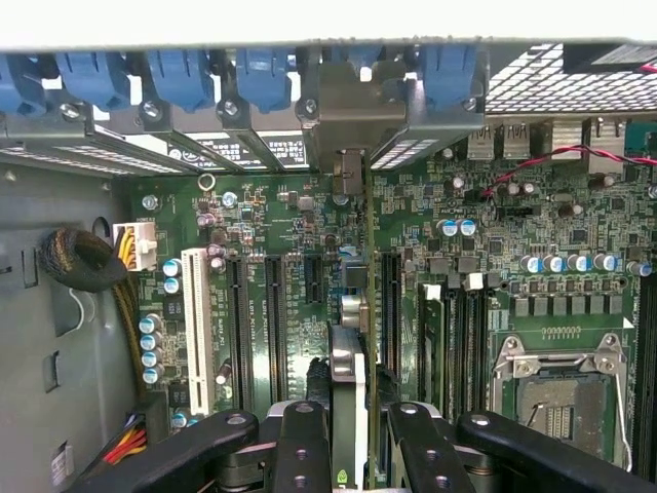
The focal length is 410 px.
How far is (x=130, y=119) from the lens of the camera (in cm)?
10.7

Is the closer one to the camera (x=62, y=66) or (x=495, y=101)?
(x=62, y=66)

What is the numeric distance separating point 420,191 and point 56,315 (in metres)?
0.176

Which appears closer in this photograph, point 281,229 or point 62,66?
point 62,66

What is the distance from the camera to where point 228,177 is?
0.692ft

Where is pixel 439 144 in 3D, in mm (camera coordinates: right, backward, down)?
(35, -127, -34)

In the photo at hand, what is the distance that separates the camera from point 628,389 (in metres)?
0.226

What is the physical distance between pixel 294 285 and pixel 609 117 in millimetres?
169

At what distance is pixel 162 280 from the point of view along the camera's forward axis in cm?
21.4

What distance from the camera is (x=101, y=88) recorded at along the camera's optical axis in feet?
0.298

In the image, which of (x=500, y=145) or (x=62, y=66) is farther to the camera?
(x=500, y=145)

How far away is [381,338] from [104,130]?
0.162 m

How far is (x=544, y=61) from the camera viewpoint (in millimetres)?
114

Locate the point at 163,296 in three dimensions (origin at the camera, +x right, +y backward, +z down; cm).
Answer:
(-8.7, -21.4, 2.4)

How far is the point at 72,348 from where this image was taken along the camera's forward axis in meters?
0.172

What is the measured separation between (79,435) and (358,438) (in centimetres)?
12.8

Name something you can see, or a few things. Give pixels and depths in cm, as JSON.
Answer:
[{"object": "motherboard", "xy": [534, 268], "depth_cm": 21.0}, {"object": "gpu", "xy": [348, 395], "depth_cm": 12.8}]

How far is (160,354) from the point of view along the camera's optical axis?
0.215 m
